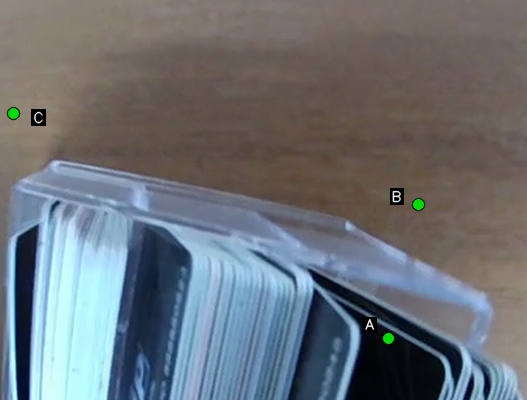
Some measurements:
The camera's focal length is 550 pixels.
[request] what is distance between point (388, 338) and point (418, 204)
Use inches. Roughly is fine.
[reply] ~3 in.
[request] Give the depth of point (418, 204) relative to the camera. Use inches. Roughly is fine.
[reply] ~6 in.
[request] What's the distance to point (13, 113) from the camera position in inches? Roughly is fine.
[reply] ~6 in.
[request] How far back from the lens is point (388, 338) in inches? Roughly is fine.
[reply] ~3 in.
